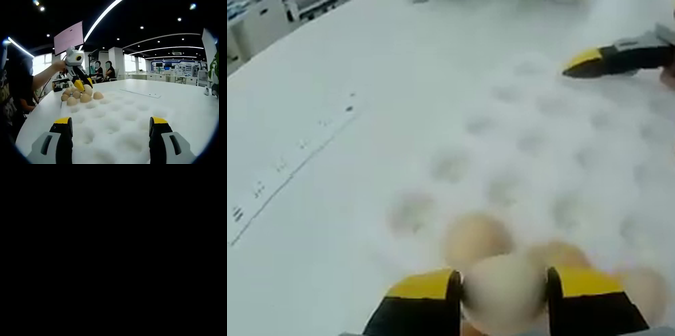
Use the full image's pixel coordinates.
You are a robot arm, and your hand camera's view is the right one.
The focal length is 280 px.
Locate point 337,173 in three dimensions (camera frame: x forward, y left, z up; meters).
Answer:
(0.281, 0.120, -0.008)

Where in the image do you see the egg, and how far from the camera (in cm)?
(505, 295), 9.4 cm

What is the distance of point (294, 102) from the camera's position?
0.403 meters

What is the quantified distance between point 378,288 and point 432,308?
0.130 m

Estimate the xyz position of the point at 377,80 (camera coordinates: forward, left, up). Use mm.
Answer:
(394, 111, 124)

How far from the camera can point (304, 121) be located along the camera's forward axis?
1.178 feet

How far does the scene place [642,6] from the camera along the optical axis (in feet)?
1.676

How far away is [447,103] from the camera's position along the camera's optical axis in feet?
1.071

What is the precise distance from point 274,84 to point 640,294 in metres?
0.629

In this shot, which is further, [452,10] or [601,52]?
[452,10]

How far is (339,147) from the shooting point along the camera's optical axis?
307 millimetres

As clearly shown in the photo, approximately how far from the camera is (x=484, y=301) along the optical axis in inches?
3.79

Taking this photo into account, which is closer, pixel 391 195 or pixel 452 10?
pixel 391 195

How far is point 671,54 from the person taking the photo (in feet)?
0.737

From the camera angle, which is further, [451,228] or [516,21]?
[516,21]

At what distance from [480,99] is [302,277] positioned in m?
0.239

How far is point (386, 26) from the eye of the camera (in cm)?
55.8

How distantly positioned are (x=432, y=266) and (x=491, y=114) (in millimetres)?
152
